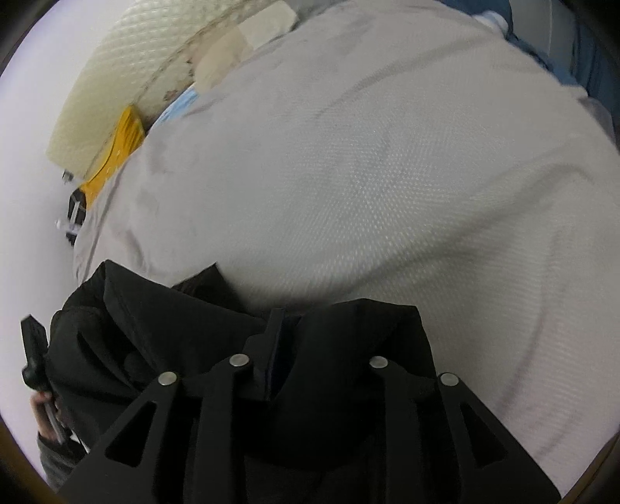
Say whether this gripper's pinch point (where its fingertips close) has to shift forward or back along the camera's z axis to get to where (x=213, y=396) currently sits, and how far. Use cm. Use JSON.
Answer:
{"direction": "back", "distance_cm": 6.7}

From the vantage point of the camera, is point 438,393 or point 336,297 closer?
point 438,393

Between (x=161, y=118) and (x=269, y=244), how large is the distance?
0.885 meters

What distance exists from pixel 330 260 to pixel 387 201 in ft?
0.282

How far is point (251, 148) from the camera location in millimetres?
361

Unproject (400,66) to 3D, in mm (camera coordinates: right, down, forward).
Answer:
(144, -293, 261)

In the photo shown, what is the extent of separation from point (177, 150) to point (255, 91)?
24.4 centimetres

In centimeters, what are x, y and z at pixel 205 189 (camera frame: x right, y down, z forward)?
(-18.4, -11.9, 39.1)

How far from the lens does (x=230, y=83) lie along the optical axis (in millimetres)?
465

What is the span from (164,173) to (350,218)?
0.490 m

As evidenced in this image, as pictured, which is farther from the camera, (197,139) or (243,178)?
(197,139)

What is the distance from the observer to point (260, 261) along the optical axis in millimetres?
291

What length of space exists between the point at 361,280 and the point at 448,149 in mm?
177

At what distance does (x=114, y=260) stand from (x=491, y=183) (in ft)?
2.780

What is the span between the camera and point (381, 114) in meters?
0.260

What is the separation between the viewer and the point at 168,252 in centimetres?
39.9

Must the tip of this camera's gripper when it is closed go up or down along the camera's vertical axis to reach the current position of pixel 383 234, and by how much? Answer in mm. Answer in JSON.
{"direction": "up", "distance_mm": 57}

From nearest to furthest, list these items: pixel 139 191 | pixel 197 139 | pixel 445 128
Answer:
pixel 445 128 < pixel 197 139 < pixel 139 191

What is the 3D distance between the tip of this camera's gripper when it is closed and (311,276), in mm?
124

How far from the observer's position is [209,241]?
34.9 centimetres

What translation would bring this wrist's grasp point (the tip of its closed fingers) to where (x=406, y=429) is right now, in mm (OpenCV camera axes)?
(27, 12, -80)

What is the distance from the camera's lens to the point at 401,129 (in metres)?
0.242

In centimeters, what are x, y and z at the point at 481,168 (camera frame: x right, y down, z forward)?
(18.2, -9.0, 18.7)

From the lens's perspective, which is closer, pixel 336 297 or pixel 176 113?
pixel 336 297

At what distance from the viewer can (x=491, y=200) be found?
6.94 inches

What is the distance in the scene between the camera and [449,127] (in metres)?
0.213

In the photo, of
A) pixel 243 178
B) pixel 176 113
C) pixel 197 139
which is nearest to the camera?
pixel 243 178
